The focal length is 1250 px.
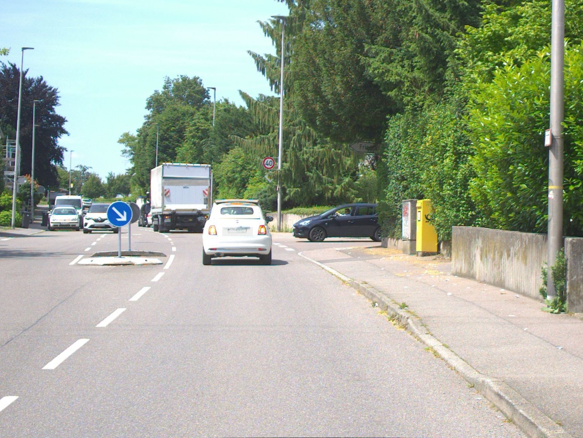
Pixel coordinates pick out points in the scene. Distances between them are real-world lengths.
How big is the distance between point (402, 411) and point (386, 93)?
25.1 metres

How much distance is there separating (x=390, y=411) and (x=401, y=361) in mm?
2817

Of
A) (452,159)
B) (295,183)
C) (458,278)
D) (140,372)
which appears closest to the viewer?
(140,372)

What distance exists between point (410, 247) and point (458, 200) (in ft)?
19.2

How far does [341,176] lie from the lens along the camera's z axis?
61374 millimetres

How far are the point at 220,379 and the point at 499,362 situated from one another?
254 centimetres

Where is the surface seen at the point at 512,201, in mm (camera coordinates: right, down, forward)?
(3333, -258, 18826)

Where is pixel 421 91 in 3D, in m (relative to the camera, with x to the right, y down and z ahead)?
(3.12, -3.05, 30.04)

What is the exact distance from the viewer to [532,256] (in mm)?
17403

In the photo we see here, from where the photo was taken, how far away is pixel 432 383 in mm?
10290

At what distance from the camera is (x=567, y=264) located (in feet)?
48.9

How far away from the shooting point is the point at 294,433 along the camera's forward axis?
814cm

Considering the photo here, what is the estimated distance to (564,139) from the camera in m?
15.0

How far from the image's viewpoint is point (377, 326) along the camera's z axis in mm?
14766

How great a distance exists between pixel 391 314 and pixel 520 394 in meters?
7.37

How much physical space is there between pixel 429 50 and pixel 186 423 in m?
21.5

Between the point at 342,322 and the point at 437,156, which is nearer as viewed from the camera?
the point at 342,322

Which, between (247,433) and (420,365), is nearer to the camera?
(247,433)

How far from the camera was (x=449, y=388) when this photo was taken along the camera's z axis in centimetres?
986

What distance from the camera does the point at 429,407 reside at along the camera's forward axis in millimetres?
9100

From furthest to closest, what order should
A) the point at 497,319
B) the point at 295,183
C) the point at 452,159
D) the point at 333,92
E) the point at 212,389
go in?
the point at 295,183
the point at 333,92
the point at 452,159
the point at 497,319
the point at 212,389

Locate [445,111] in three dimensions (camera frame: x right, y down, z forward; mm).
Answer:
(3525, -2440, 28590)

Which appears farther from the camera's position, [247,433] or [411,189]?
[411,189]
